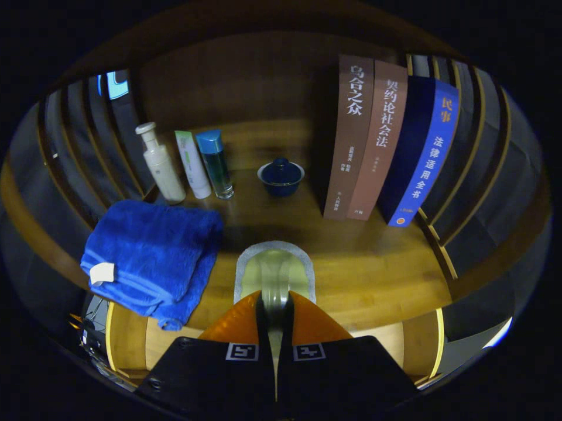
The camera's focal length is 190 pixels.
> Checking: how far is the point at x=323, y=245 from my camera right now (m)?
Close to 0.254 m.
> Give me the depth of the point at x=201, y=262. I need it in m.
Its depth is about 0.210 m.
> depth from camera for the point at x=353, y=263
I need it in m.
About 0.228 m from the camera.
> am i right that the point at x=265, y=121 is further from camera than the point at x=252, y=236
yes
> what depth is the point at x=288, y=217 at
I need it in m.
Somewhere near 0.295 m.
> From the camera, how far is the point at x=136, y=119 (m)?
Looks like 0.258 m.
